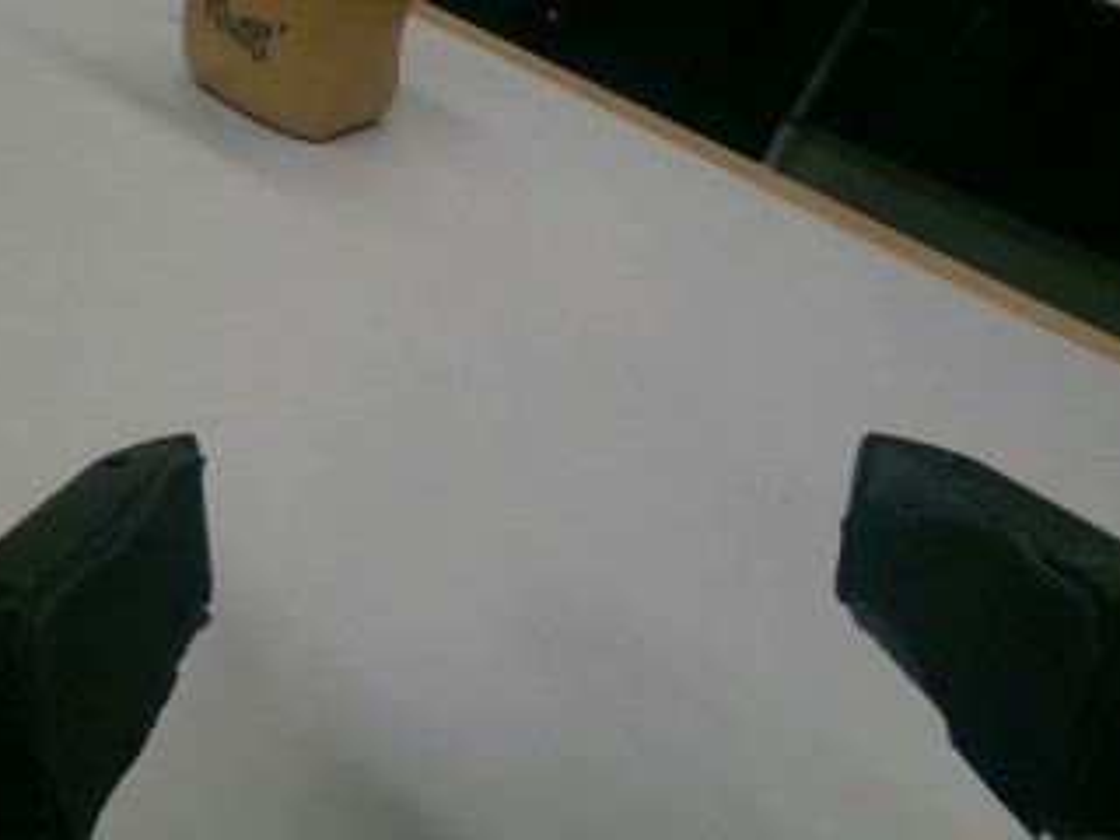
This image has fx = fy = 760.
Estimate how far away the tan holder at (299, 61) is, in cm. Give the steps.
Physical span ≈ 8.1 cm
Edge pixels: (190, 71), (397, 71)
Apparent span = 397 - 190 = 207 px
Depth = focal length × physical span / apparent span = 760 × 8.1 / 207 = 29.7 cm
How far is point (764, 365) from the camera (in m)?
0.257
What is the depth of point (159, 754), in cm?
12.5
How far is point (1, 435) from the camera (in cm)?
16.2
